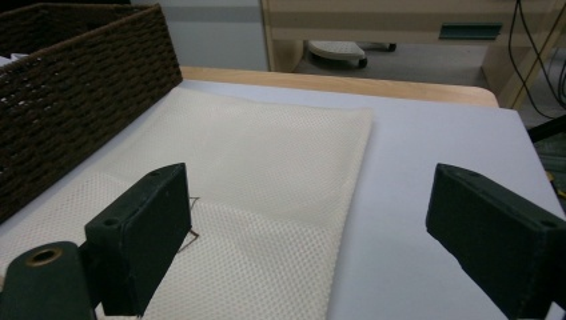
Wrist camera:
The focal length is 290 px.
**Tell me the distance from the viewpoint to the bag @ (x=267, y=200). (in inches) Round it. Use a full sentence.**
The camera sees the bag @ (x=267, y=200) at a depth of 11 inches.

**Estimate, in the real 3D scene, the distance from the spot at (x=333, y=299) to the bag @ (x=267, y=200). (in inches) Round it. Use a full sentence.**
The estimated distance from the bag @ (x=267, y=200) to the spot at (x=333, y=299) is 4 inches.

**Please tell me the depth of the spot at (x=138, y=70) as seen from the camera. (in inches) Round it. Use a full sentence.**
Seen from the camera, the spot at (x=138, y=70) lies at a depth of 15 inches.

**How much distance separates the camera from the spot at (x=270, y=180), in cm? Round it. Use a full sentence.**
Relative to the camera, the spot at (x=270, y=180) sits at a depth of 29 centimeters.

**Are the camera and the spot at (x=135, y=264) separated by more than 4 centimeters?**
Yes

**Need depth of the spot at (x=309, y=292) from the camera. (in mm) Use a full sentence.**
The spot at (x=309, y=292) sits 200 millimeters from the camera.

